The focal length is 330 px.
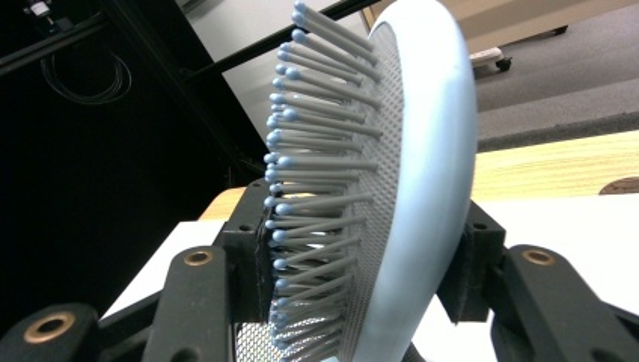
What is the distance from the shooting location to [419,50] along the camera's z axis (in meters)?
0.067

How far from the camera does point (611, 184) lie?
26.3cm

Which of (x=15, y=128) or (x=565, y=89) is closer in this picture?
(x=15, y=128)

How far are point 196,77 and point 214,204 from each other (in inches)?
36.68

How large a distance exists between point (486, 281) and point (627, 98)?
57.94 inches

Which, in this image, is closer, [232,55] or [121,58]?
[232,55]

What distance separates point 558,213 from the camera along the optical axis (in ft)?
0.797

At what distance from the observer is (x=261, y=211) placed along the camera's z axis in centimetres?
9.1

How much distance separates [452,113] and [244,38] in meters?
1.488

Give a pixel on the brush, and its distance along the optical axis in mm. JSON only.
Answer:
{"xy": [422, 181], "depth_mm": 65}

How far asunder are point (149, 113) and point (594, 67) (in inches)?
71.48

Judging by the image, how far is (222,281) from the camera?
6.6cm

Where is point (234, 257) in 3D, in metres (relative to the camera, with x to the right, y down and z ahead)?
(-0.021, 0.019, 0.080)

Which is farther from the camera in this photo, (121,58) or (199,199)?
(199,199)

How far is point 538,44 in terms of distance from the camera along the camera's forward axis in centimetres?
161.3

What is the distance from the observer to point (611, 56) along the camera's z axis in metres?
1.305

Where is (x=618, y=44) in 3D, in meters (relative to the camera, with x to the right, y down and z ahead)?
(1.235, -0.560, 1.343)

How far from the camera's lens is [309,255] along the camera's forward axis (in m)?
0.083
